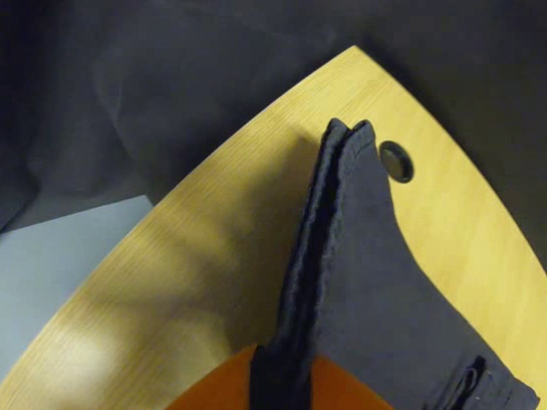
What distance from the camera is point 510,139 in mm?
375

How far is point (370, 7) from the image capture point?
1.136 feet

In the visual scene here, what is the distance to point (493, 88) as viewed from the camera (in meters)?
0.337

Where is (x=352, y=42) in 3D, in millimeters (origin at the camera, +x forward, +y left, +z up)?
(413, -116, 281)

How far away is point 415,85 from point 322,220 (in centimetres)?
37.8

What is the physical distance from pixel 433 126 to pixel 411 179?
5.62 inches

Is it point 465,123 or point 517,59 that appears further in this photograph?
point 465,123

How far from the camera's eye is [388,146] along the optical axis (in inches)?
14.85

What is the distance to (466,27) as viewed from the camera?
0.295 meters

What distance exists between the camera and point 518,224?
1.533 feet

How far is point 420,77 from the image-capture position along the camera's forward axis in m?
0.406

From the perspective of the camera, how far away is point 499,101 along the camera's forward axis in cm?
34.4

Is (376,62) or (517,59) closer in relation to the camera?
(517,59)

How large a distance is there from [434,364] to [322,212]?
0.227m

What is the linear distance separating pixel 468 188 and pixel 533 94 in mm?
202

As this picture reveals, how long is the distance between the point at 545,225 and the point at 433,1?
18.23 inches

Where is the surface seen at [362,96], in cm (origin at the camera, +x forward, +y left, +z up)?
(39.5, -11.8, 16.8)

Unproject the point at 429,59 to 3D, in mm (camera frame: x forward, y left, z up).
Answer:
(370, -219, 239)

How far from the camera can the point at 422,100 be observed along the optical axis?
1.434ft

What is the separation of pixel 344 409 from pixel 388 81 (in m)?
0.483
